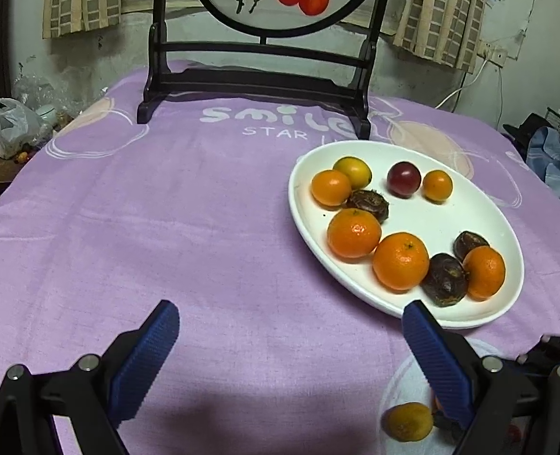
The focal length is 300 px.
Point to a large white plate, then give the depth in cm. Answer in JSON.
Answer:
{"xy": [500, 222], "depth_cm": 26.9}

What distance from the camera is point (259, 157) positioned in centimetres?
33.4

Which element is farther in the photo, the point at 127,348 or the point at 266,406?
the point at 266,406

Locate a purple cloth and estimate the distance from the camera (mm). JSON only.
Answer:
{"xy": [193, 227], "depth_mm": 246}

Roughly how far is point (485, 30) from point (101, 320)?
1.433 metres

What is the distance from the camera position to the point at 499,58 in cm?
85.4

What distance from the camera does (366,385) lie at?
6.56 inches

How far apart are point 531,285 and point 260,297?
302 millimetres

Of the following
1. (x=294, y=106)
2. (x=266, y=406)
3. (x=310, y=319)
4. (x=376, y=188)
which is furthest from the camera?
(x=294, y=106)

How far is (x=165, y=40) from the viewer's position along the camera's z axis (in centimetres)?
38.2

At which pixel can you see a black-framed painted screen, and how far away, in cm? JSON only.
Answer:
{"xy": [261, 74], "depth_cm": 42.6}

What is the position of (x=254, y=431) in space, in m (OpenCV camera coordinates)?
(-0.016, 0.117, 0.140)

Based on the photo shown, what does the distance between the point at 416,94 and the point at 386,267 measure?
43.13 inches

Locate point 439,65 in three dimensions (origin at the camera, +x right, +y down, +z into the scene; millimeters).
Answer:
(632, -644, 918)

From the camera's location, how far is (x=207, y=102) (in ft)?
1.448

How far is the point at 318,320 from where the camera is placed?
19.9 cm

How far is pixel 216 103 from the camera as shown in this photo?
0.439 meters

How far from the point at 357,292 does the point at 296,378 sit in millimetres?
68

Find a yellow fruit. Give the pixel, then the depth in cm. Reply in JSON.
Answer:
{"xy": [410, 422], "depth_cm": 13.3}

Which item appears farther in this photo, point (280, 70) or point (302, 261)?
point (280, 70)

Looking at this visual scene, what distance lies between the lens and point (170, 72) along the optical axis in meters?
0.416
